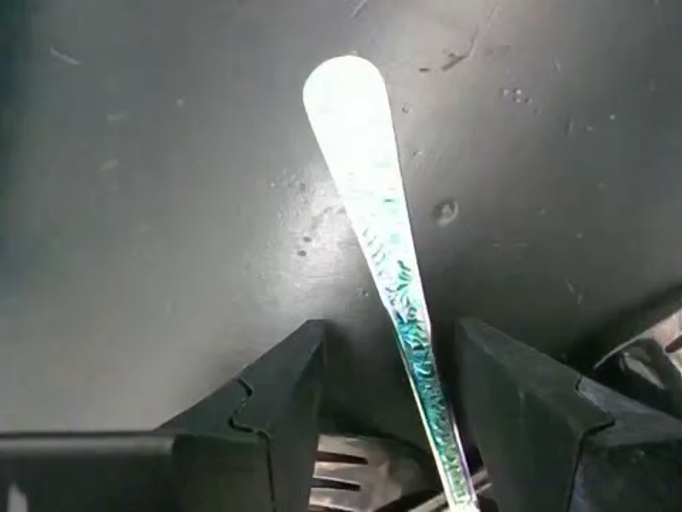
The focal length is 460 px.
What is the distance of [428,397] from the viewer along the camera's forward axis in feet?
0.364

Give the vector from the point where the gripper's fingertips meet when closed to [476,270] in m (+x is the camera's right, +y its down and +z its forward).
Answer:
(0.021, -0.016, 0.003)

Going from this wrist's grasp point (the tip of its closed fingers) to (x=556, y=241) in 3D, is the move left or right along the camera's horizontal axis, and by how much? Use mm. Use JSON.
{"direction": "right", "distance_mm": 40}

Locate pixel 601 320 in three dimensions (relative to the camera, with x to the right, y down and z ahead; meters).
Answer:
(0.062, 0.015, 0.107)

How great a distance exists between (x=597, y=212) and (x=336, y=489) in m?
0.092

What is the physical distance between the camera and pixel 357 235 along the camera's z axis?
0.114 metres

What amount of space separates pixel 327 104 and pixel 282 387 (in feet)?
0.244

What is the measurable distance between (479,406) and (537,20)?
0.095 meters

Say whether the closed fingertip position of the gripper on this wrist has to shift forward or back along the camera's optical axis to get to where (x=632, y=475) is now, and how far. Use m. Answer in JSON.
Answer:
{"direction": "back", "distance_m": 0.060}

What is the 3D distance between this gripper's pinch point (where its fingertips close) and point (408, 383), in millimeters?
12

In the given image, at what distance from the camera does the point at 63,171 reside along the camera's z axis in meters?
0.130

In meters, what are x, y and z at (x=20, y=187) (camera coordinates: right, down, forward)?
(-0.091, -0.020, 0.131)

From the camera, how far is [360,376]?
114 mm

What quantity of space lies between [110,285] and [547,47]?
0.130 metres

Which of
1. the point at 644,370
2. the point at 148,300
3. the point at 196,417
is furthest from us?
the point at 148,300

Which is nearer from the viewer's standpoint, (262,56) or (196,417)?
(196,417)

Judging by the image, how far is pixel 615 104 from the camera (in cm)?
11.1

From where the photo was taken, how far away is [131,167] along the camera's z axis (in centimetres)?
12.7

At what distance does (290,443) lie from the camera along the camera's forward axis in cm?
6.8

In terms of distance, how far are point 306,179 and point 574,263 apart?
6.9 cm

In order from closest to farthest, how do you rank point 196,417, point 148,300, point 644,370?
point 196,417 < point 644,370 < point 148,300

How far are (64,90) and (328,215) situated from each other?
0.085 meters

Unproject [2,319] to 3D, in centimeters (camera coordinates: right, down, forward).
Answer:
(-9.5, 1.8, 12.9)

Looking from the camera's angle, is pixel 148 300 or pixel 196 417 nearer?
pixel 196 417

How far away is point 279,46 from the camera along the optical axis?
0.406ft

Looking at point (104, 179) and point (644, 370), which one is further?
point (104, 179)

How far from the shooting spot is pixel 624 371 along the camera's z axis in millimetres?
102
